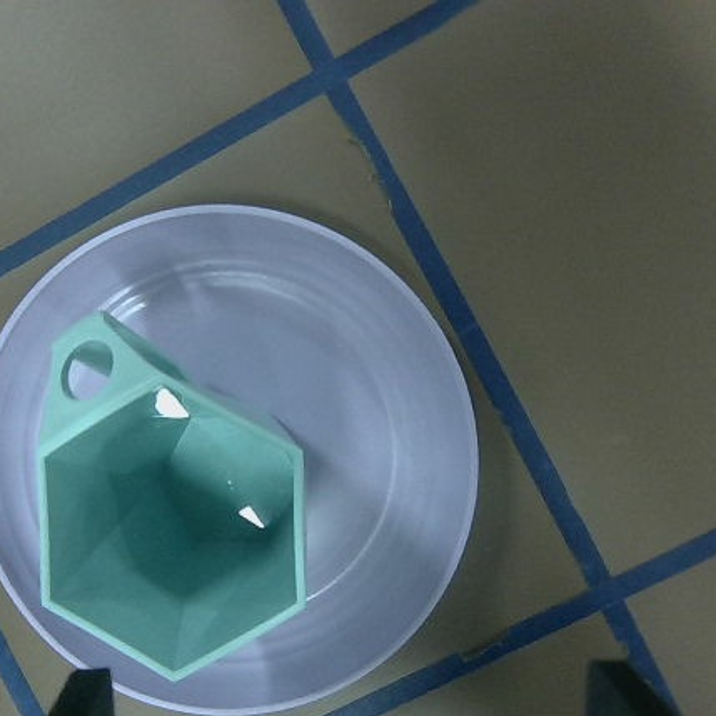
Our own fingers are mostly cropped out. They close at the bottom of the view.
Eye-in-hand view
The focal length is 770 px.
Where does the plate at (277,316) sit laterally compared with the fingertips (inches)? Answer in a sentence.
=> Lining my fingers up with the plate at (277,316) takes a sideways move of 0.7 inches left.
how far do I still have to push forward to be even with the plate at (277,316)
Use inches. Answer in a sentence.
=> For the fingertips to be even with the plate at (277,316), the arm must advance 6.4 inches.
